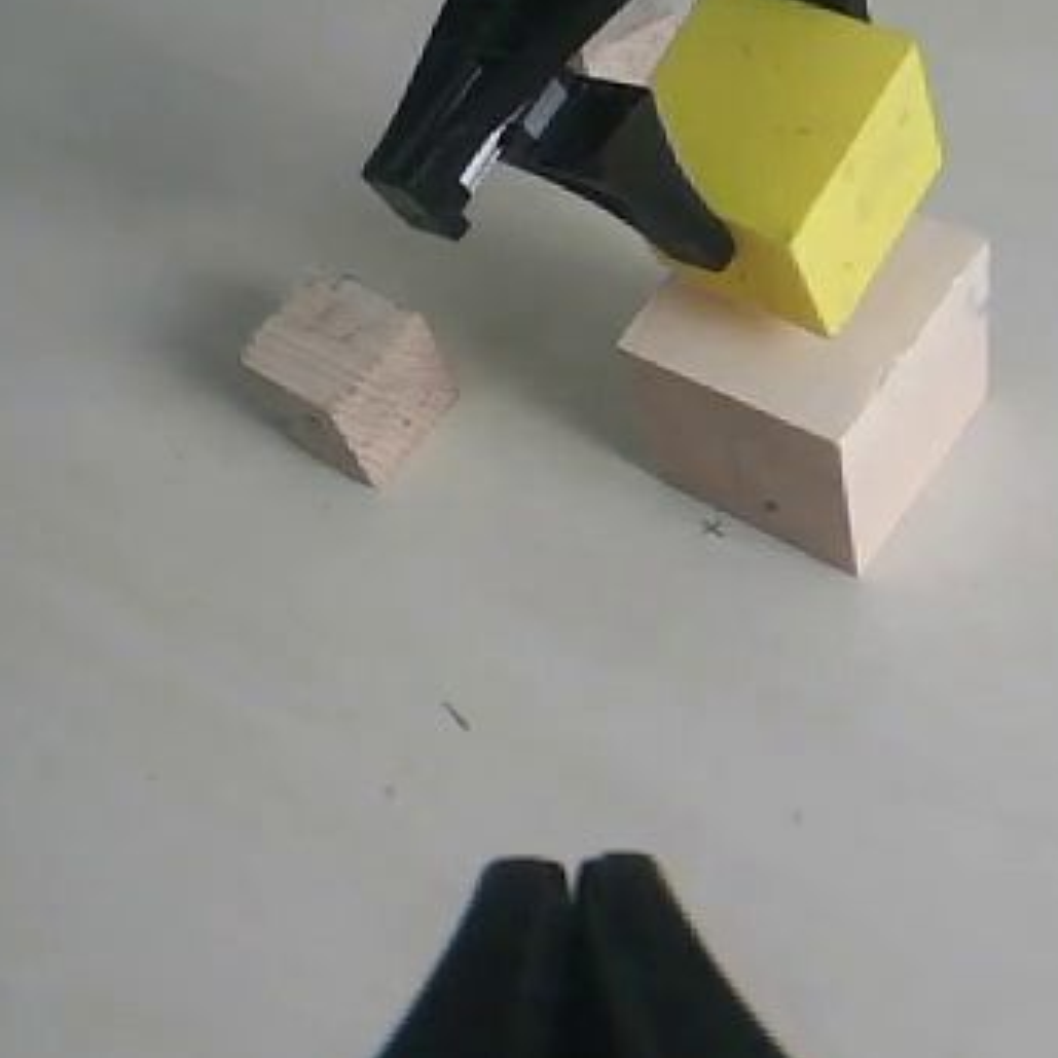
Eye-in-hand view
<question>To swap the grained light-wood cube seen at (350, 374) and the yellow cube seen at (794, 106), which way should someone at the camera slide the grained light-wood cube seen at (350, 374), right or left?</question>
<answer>right</answer>
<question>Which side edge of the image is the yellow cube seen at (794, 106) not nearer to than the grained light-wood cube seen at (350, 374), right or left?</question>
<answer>left</answer>
